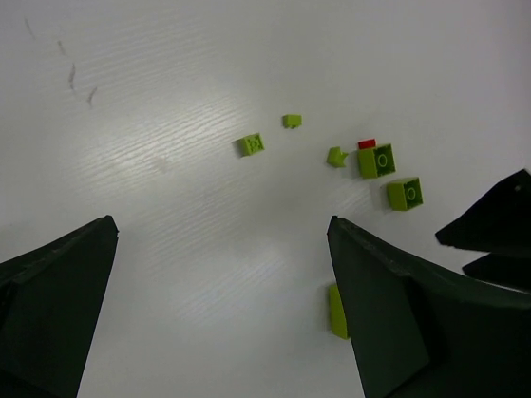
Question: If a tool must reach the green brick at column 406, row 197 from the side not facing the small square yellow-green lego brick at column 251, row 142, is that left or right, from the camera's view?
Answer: right

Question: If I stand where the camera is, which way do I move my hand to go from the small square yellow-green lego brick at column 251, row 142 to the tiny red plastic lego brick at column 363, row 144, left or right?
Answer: right

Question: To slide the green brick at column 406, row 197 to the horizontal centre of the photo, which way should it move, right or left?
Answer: left

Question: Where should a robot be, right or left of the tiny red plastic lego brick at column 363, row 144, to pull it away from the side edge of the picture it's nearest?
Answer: left

